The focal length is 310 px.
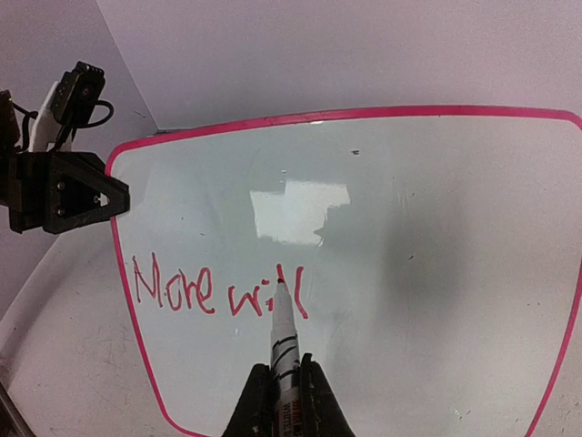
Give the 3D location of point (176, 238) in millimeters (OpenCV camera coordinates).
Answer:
(-76, 14, 212)

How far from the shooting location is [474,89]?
0.44 meters

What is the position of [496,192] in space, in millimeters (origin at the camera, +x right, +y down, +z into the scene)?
(122, -15, 152)

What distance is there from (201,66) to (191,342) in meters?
0.61

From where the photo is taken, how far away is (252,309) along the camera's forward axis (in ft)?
0.68

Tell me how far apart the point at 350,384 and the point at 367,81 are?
49.8cm

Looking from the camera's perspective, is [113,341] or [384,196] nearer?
[384,196]

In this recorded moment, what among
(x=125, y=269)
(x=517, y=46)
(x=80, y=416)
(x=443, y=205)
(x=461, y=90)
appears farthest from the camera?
(x=461, y=90)

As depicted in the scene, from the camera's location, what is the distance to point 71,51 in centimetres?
55.3

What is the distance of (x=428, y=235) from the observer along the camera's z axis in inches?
6.62

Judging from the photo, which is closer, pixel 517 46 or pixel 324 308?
pixel 324 308

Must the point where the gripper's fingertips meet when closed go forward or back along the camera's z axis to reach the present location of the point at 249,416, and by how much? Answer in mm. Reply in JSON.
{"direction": "back", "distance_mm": 31}

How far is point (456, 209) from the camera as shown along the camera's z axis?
161 millimetres

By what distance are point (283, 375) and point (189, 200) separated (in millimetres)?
148

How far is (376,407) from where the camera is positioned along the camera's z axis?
0.20m

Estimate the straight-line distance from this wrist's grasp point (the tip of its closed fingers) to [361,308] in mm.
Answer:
104

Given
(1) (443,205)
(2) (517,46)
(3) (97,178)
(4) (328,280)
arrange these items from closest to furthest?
1. (1) (443,205)
2. (4) (328,280)
3. (3) (97,178)
4. (2) (517,46)

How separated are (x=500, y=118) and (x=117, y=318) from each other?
1.646ft

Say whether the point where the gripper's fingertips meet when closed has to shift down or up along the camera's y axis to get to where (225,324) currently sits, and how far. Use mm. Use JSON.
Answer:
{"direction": "down", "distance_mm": 25}

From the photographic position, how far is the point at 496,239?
0.514 feet

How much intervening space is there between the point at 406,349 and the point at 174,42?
28.42 inches

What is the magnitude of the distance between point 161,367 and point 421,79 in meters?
0.56

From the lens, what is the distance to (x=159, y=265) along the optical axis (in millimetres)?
221

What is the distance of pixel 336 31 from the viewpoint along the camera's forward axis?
467mm

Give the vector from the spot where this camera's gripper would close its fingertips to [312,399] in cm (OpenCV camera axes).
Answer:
(0.5, -0.6, -2.4)

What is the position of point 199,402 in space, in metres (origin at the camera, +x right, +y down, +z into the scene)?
(-0.075, 0.163, 0.240)
